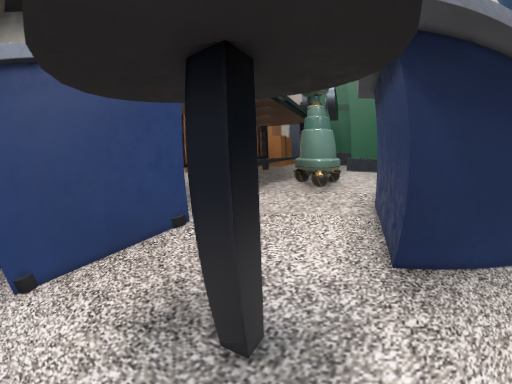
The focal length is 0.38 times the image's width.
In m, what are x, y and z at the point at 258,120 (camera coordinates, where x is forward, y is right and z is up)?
(2.794, 0.038, 1.084)

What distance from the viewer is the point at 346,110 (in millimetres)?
3834

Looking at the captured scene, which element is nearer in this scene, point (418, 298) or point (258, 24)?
point (258, 24)

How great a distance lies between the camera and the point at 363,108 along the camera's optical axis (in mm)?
2678

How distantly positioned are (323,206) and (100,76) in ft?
3.79

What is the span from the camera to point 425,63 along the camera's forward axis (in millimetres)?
287

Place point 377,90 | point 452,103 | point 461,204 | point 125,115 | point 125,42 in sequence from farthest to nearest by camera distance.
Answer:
point 377,90, point 125,115, point 461,204, point 452,103, point 125,42

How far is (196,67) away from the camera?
0.17 meters

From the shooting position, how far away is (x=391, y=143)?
1.931 ft

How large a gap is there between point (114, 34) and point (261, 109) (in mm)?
2107

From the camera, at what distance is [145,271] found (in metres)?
0.50

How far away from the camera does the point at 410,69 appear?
0.32 metres

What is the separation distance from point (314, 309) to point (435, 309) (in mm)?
303

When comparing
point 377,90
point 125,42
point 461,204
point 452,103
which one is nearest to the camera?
point 125,42

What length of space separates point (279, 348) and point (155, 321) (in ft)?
0.86

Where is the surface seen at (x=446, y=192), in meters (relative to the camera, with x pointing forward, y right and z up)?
(0.335, 0.506, -0.001)

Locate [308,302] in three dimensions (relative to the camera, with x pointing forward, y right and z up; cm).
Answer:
(37.9, 11.9, -25.1)

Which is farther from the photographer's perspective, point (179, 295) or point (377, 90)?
point (377, 90)

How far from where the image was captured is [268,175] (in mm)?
2693

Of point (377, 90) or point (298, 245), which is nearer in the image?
point (298, 245)

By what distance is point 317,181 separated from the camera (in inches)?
63.87

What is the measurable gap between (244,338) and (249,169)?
244 millimetres

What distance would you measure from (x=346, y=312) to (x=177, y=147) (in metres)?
0.90
